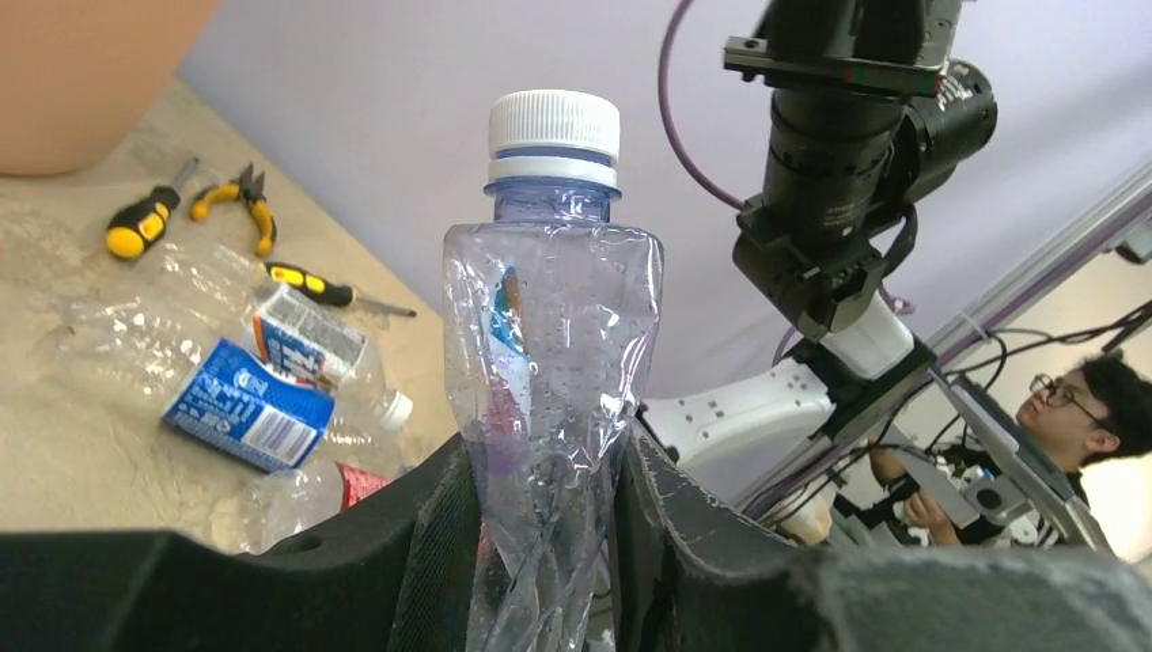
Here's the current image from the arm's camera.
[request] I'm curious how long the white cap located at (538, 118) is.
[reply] About 1.0 in.
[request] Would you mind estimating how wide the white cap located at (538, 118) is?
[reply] About 0.7 in.
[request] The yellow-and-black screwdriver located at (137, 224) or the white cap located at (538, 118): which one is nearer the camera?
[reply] The white cap.
